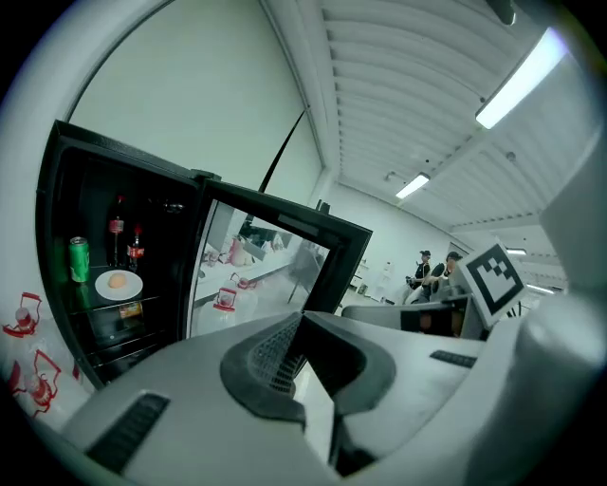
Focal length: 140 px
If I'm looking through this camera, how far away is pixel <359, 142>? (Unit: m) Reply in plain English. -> In camera coordinates, pixel <359, 142> has a depth of 2.219 meters.
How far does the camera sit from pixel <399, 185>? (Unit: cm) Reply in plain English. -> The distance between the lens and pixel <399, 185> is 289.6 centimeters.
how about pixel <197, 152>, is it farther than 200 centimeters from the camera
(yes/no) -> no
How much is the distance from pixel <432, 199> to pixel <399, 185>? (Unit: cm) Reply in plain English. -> Pixel <399, 185> lies at a distance from pixel <432, 199> of about 86.1 centimeters.
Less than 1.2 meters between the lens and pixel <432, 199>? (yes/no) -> no
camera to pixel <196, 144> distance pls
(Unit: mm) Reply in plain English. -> The estimated depth of pixel <196, 144> from the camera is 715 millimeters.
